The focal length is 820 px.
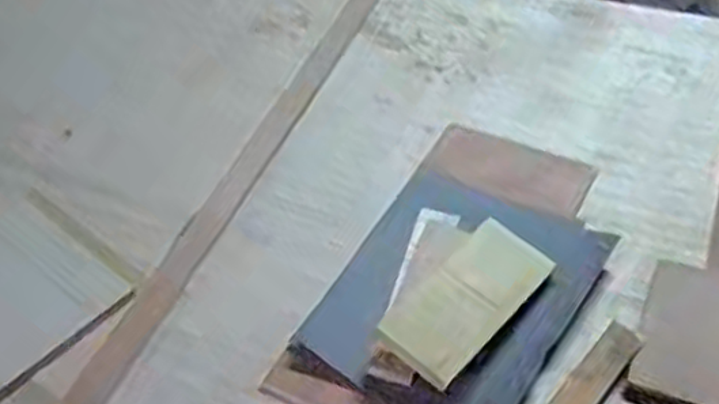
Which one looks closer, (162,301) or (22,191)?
(162,301)

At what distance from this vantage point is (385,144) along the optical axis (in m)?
1.033

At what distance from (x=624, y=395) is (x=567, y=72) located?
51.1cm

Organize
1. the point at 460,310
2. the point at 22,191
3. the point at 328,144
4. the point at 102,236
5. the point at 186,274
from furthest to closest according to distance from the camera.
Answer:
the point at 102,236 > the point at 22,191 > the point at 328,144 > the point at 186,274 > the point at 460,310

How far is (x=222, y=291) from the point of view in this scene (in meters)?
0.888

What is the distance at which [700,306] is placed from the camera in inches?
34.41

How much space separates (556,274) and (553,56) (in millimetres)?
414

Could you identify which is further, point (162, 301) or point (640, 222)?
point (640, 222)

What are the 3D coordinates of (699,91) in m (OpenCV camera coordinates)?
(0.436, -0.139, 1.135)

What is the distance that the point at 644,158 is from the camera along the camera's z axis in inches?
41.38

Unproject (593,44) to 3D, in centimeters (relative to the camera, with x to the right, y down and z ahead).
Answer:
(32.0, -21.5, 120.4)

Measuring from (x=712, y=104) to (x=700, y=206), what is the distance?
20.0 cm

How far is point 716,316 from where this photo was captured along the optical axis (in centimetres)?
86.2

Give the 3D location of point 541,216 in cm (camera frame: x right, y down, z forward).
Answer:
(20.4, 1.9, 96.2)

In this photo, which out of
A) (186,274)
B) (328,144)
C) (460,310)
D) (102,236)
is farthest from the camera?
(102,236)

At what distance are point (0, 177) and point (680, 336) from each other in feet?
2.875

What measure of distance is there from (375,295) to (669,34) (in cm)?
64.1

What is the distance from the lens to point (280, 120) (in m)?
1.066

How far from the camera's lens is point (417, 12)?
49.70 inches

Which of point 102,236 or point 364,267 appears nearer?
point 364,267

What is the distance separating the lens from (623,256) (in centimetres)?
91.8

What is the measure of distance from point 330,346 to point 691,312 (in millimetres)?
370

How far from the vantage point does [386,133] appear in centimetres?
104.9
